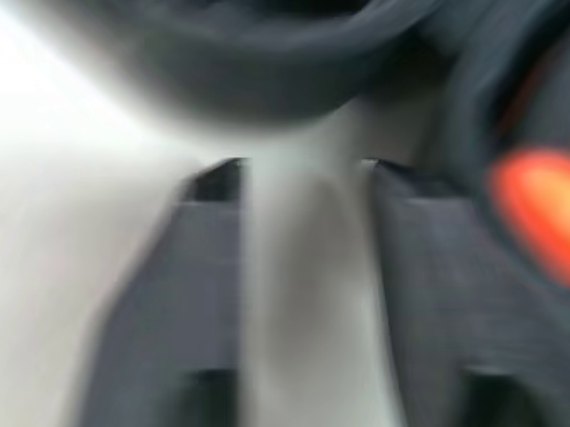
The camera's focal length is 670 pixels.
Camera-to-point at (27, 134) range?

~10.5 cm

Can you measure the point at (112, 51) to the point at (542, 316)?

~8.3 cm

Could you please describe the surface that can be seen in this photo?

The surface is plain and pale, looking white to light grey.

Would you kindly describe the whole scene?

This is a blurry close-up view with two dark gripper fingers reaching up from the bottom over a pale surface. A dark, rounded object is at the top, and another dark object with a bright orange-red part is at the right edge.

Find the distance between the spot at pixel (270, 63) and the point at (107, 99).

~3.2 cm

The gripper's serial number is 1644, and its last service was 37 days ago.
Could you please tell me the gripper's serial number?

The gripper's serial number is 1644.

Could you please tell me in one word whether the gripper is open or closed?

Open

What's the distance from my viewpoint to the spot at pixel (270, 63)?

~9.6 cm

